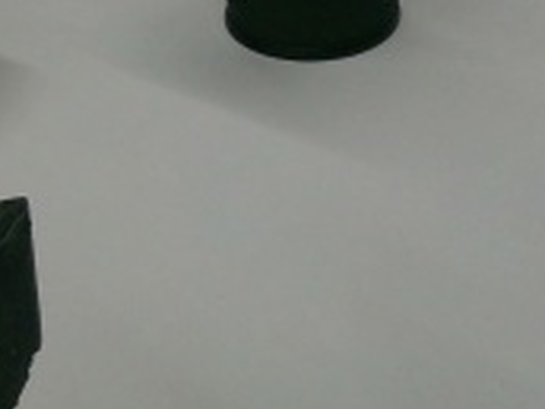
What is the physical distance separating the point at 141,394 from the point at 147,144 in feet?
0.358

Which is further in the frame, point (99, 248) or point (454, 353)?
point (99, 248)

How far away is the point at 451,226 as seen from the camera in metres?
0.227

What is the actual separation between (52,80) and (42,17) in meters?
0.062

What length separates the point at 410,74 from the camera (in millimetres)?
292

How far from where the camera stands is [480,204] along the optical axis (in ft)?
0.766

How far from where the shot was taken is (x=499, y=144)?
0.840 ft

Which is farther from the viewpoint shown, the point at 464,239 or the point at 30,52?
the point at 30,52

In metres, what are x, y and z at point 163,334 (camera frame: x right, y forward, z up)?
(-0.032, 0.200, -0.038)

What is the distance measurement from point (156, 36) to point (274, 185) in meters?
0.121

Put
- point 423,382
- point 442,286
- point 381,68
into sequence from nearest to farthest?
1. point 423,382
2. point 442,286
3. point 381,68

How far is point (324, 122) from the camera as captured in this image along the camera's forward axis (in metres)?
0.270

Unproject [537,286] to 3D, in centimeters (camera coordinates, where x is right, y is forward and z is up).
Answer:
(7.9, 20.8, -2.5)

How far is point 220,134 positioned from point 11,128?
8.6 cm

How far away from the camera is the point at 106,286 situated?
21.4 centimetres

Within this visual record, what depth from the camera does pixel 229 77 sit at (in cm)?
29.6

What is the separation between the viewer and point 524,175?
24.3 centimetres

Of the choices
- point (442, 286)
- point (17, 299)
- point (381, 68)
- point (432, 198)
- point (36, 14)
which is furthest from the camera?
point (36, 14)

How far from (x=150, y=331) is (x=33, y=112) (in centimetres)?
12.8

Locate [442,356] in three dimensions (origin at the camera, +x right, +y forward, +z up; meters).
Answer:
(0.047, 0.192, -0.042)

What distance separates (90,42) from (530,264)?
219 mm

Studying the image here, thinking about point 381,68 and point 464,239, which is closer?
point 464,239

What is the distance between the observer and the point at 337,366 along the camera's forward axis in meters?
0.191
